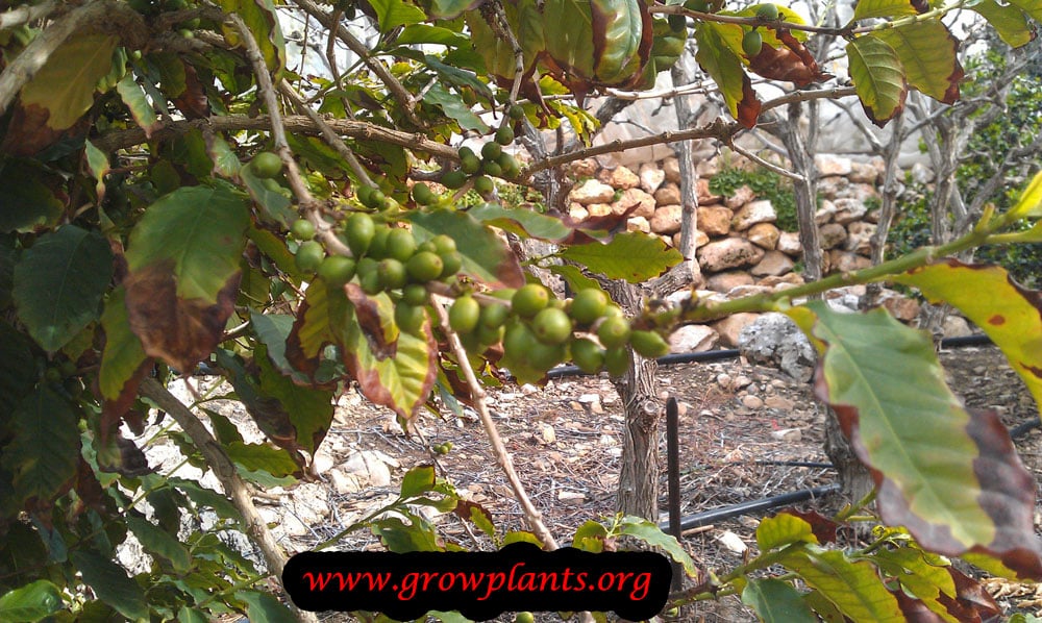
Can you tell how much farther the camera is from the drip irrigation hose located at (752, 507) than from the point at (475, 172)?
About 1.24m
Which one is more distant from the lens: the point at (738, 45) or the limestone rock located at (778, 346)?
The limestone rock located at (778, 346)
How far away does the point at (531, 321) sit from the point where this was shot?
About 1.29m
So how far away from us is the black irrigation pipe located at (737, 353) in this picture?
About 4.11m
Give me the range from the camera to the point at (844, 359).
About 1.28m
